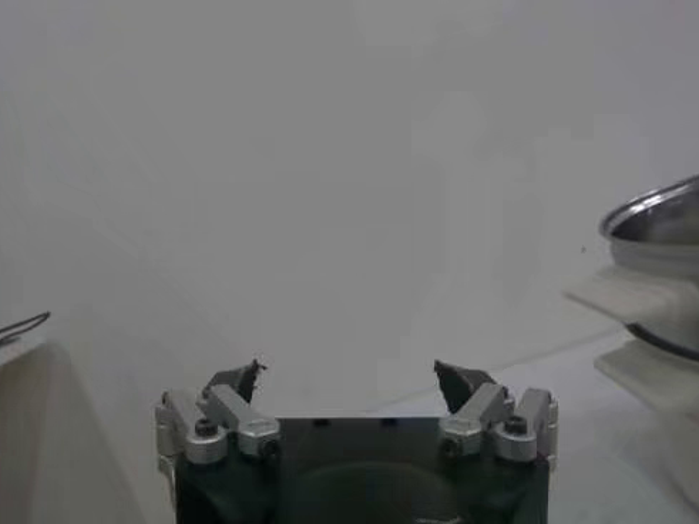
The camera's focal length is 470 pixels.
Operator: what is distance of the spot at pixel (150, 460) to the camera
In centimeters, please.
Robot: Around 72.6 centimeters.
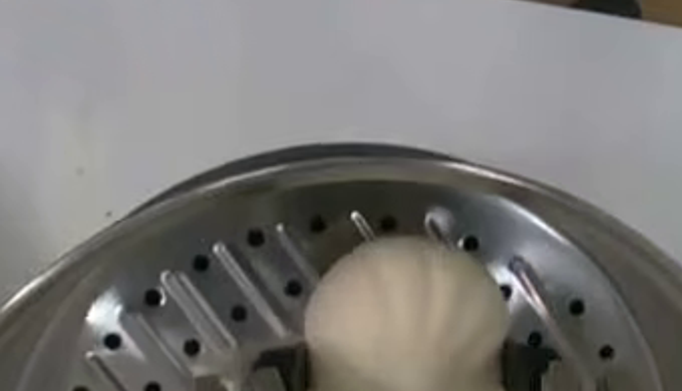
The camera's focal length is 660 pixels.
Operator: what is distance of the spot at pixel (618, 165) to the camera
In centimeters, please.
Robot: Around 42.0 centimeters.
